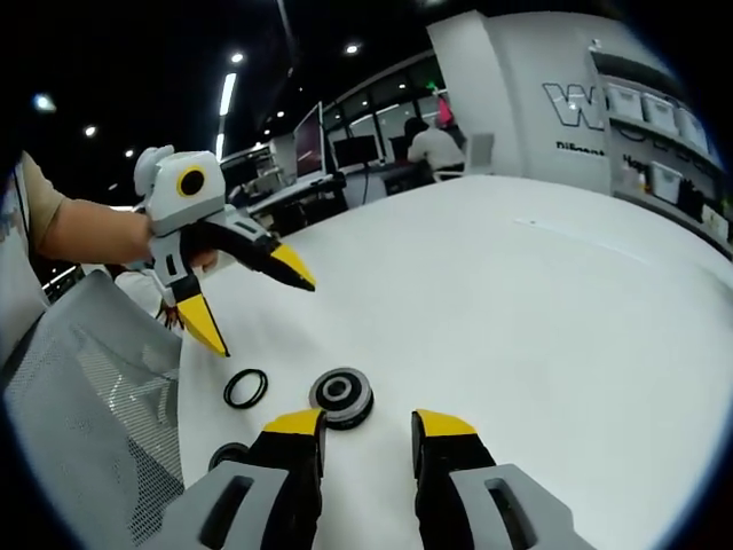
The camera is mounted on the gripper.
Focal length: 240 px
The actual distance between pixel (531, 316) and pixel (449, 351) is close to 8.9 cm.
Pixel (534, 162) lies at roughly 81.5 cm from the camera.
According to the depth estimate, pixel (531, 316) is 18.5 cm from the camera.
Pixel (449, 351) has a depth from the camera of 18.1 cm.
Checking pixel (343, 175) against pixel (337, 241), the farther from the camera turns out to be pixel (343, 175).
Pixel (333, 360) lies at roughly 19.9 cm from the camera.
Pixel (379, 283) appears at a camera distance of 29.1 cm.
